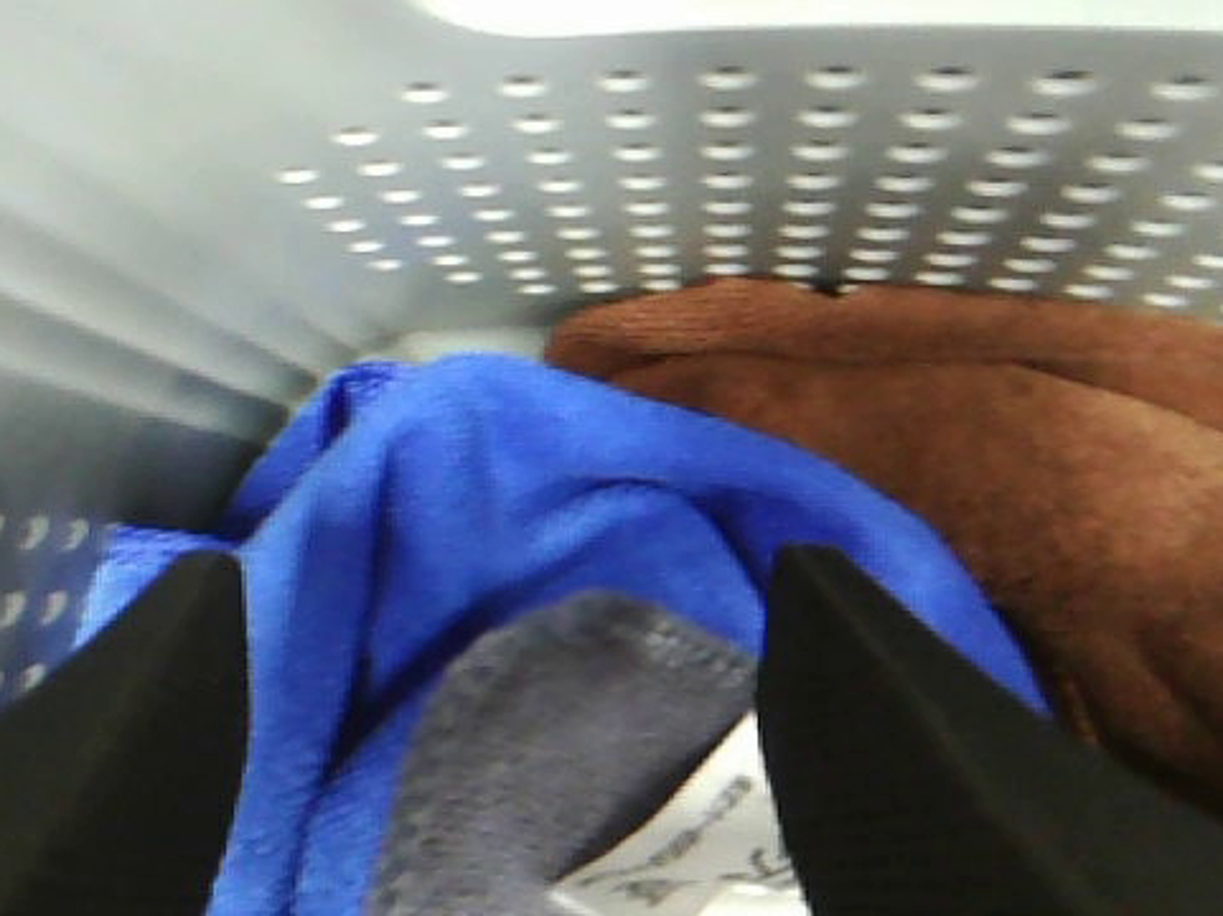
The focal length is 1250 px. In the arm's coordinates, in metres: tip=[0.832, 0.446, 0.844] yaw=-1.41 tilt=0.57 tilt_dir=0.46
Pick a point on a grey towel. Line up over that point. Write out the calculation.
Grey towel: at (504, 787)
Going straight down, the gripper lands at: (538, 622)
Offset right in the picture ≈ -0.003 m
Offset up in the picture ≈ -0.017 m
Picture right, in the arm's axes = (cos(yaw), sin(yaw)) = (cos(-1.41), sin(-1.41)) = (0.160, -0.987)
Picture up, in the arm's axes = (-sin(yaw), cos(yaw)) = (0.987, 0.160)
Move = offset right × picture right + offset up × picture up = -0.003 × (0.160, -0.987) + (-0.017) × (0.987, 0.160) = (-0.017, 0.000) m
New position = tip + move = (0.832, 0.446) + (-0.017, 0.000) = (0.815, 0.446) m
Distance to move = √((-0.017)² + 0.000²) = 0.017 m
Already lined up (within 0.02 m)? 0.017 < 0.02, so yes
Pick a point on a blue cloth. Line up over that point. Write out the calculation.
Blue cloth: at (456, 494)
Going straight down, the gripper lands at: (538, 622)
Offset right in the picture ≈ -0.011 m
Offset up in the picture ≈ 0.015 m
Picture right, in the arm's axes = (cos(yaw), sin(yaw)) = (cos(-1.41), sin(-1.41)) = (0.160, -0.987)
Picture up, in the arm's axes = (-sin(yaw), cos(yaw)) = (0.987, 0.160)
Move = offset right × picture right + offset up × picture up = -0.011 × (0.160, -0.987) + 0.015 × (0.987, 0.160) = (0.013, 0.013) m
New position = tip + move = (0.832, 0.446) + (0.013, 0.013) = (0.845, 0.459) m
Distance to move = √(0.013² + 0.013²) = 0.018 m
Already lined up (within 0.02 m)? 0.018 < 0.02, so yes
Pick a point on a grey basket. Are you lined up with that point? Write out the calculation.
Grey basket: at (75, 90)
Going straight down, the gripper lands at: (538, 622)
Offset right in the picture ≈ -0.039 m
Offset up in the picture ≈ 0.052 m
Picture right, in the arm's axes = (cos(yaw), sin(yaw)) = (cos(-1.41), sin(-1.41)) = (0.160, -0.987)
Picture up, in the arm's axes = (-sin(yaw), cos(yaw)) = (0.987, 0.160)
Move = offset right × picture right + offset up × picture up = -0.039 × (0.160, -0.987) + 0.052 × (0.987, 0.160) = (0.045, 0.047) m
New position = tip + move = (0.832, 0.446) + (0.045, 0.047) = (0.877, 0.493) m
Distance to move = √(0.045² + 0.047²) = 0.065 m
Lined up (within 0.02 m)? 0.065 ≥ 0.02, so no
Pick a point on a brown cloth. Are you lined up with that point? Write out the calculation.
Brown cloth: at (1013, 471)
Going straight down, the gripper lands at: (538, 622)
Offset right in the picture ≈ 0.062 m
Offset up in the picture ≈ 0.020 m
Picture right, in the arm's axes = (cos(yaw), sin(yaw)) = (cos(-1.41), sin(-1.41)) = (0.160, -0.987)
Picture up, in the arm's axes = (-sin(yaw), cos(yaw)) = (0.987, 0.160)
Move = offset right × picture right + offset up × picture up = 0.062 × (0.160, -0.987) + 0.020 × (0.987, 0.160) = (0.030, -0.058) m
New position = tip + move = (0.832, 0.446) + (0.030, -0.058) = (0.862, 0.388) m
Distance to move = √(0.030² + (-0.058)²) = 0.065 m
Lined up (within 0.02 m)? 0.065 ≥ 0.02, so no
